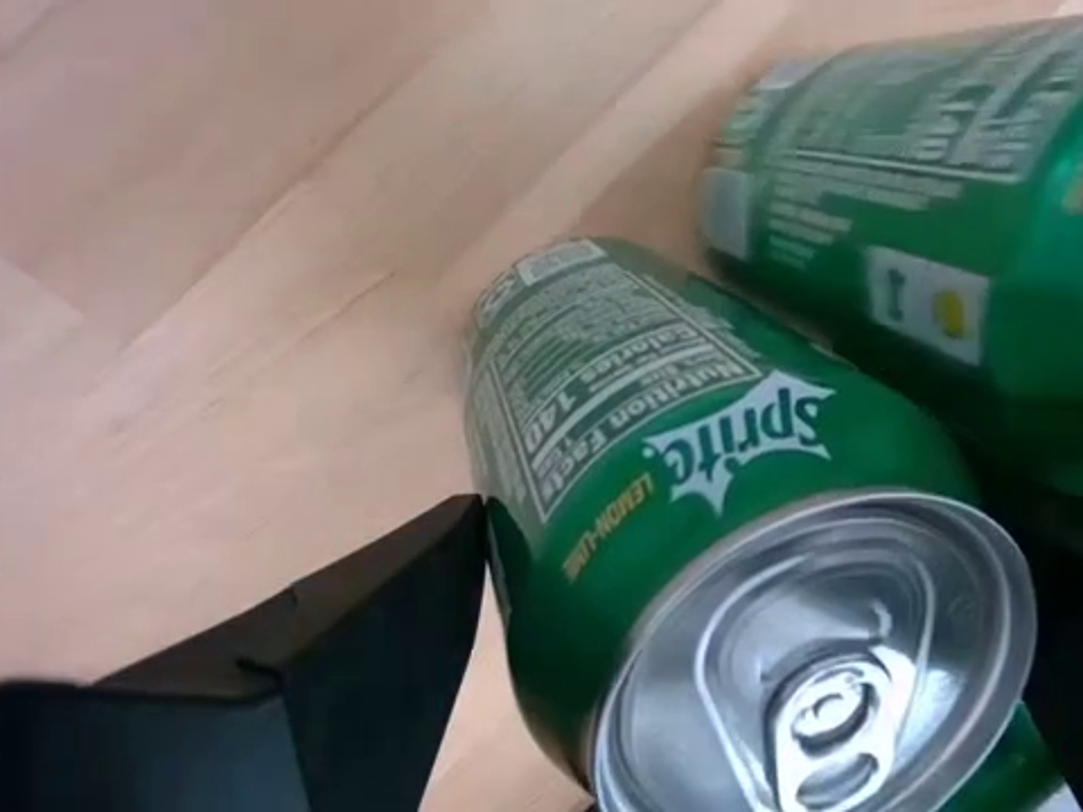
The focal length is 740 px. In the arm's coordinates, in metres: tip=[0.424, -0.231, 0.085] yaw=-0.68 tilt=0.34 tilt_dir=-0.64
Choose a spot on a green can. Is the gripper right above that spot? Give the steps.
Green can: at (718, 562)
Going straight down, the gripper lands at: (721, 532)
Offset right in the picture ≈ -0.013 m
Offset up in the picture ≈ 0.015 m (measured parallel to the ground, though from here the point appears below the landing spot)
Picture right, in the arm's axes = (cos(yaw), sin(yaw)) = (cos(-0.68), sin(-0.68)) = (0.778, -0.629)
Picture up, in the arm's axes = (-sin(yaw), cos(yaw)) = (0.629, 0.778)
Move = offset right × picture right + offset up × picture up = -0.013 × (0.778, -0.629) + 0.015 × (0.629, 0.778) = (-0.001, 0.020) m
Goal = tip + move = (0.424, -0.231) + (-0.001, 0.020) = (0.423, -0.211) m
Length of the move = √((-0.001)² + 0.020²) = 0.02002 m
Lined up (within 0.02 m)? 0.02002 ≥ 0.02, so no
